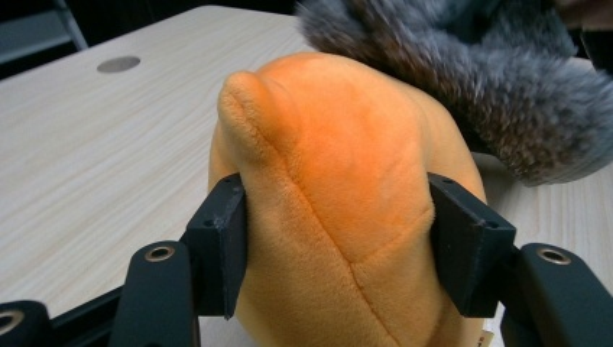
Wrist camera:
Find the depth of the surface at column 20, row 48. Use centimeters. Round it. The surface at column 20, row 48 sits about 159 cm away.
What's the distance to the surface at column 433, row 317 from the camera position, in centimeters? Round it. I'd say 8 cm.
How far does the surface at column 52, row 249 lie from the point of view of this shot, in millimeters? Estimated at 189 mm.
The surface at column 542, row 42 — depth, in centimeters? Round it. Its depth is about 15 cm.
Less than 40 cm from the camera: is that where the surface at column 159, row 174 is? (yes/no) yes
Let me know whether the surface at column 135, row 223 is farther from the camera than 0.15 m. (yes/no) yes
